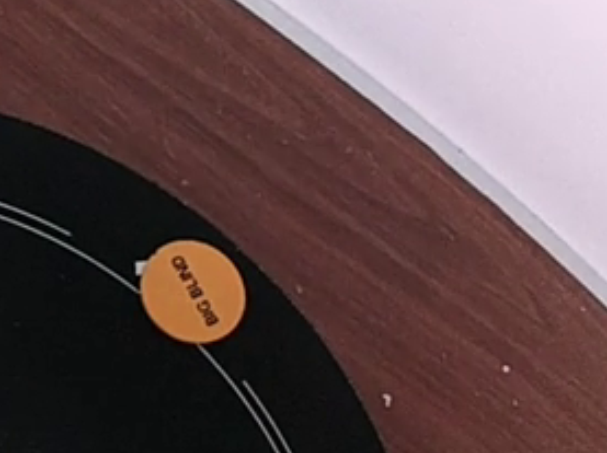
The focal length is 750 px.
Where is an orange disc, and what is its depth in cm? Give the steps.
Position in the image: (193, 285)
Edge pixels: (141, 292), (244, 292)
Size in pixels = 244 - 141 = 103 px
True size ≈ 4.8 cm
Depth = focal length · true size / size in pixels = 750 · 4.8 / 103 = 35.0 cm
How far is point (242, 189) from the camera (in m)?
0.370
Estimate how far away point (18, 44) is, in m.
0.357
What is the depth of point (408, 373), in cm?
36.3
